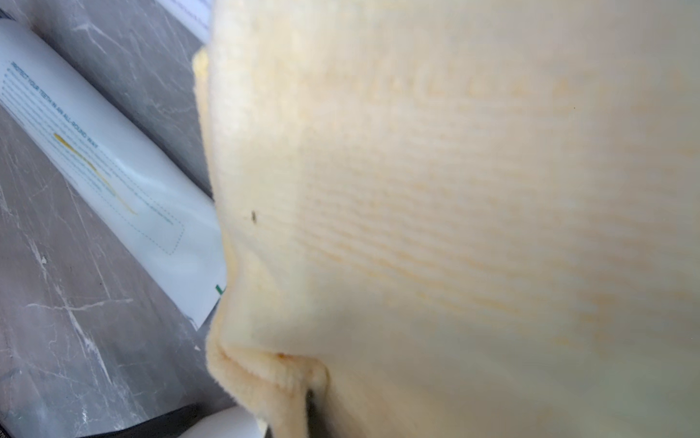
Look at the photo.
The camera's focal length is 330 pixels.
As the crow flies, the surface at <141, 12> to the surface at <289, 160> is 11.3 cm.
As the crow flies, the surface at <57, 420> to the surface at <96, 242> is 16.7 cm.
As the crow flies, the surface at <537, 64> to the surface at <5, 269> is 33.1 cm.
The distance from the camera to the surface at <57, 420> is 20.7 cm.
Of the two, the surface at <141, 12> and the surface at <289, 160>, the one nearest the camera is the surface at <289, 160>.
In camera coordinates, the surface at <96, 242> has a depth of 15.3 cm.
